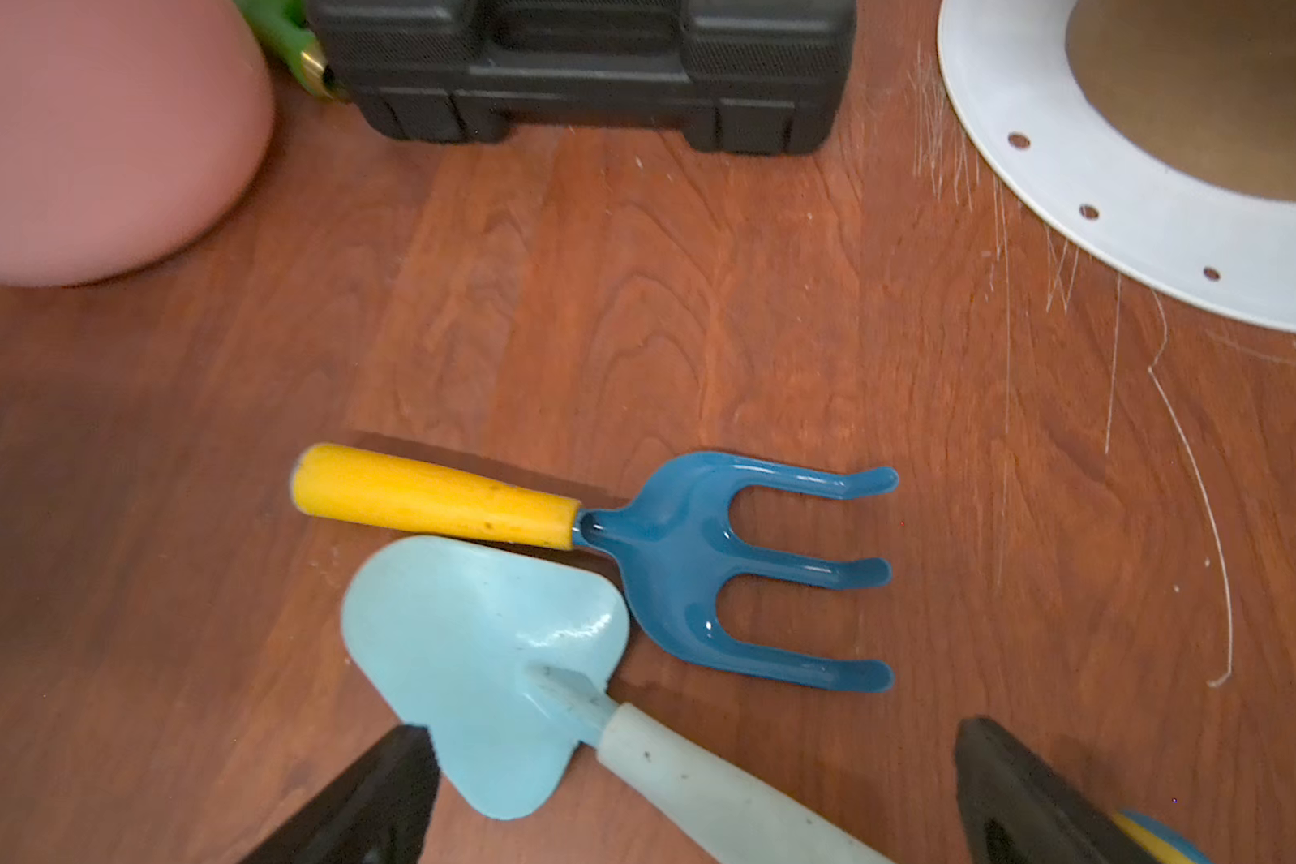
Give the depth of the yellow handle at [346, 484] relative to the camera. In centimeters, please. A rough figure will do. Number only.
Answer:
19
